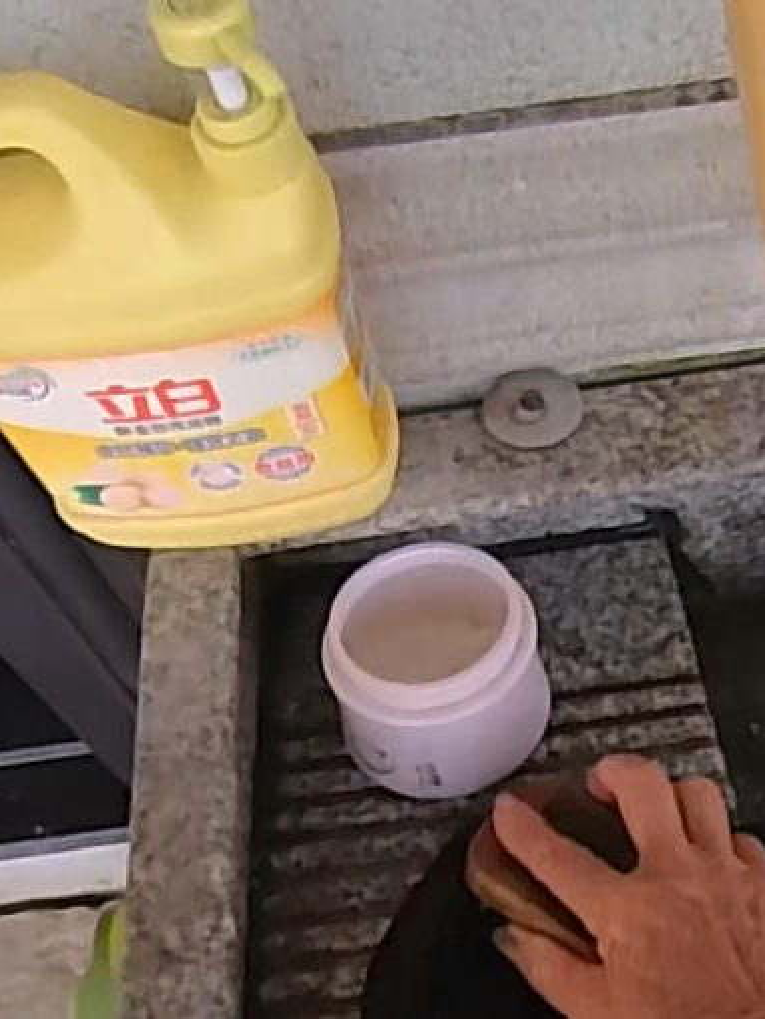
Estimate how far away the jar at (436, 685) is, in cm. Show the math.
Edge pixels: (436, 540), (436, 800)
True size ~ 12.0 cm
Size in the image = 800 - 540 = 260 px
Focal length ~ 1150 px
Distance from the camera = focal length * true size / size in the image = 1150 * 12.0 / 260 = 53.1 cm
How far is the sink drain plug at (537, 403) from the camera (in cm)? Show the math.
Edge pixels: (478, 410), (584, 409)
True size ~ 5.0 cm
Size in the image = sqrt((584 - 478)**2 + (410 - 409)**2) = 106 px
Distance from the camera = focal length * true size / size in the image = 1150 * 5.0 / 106 = 54.2 cm
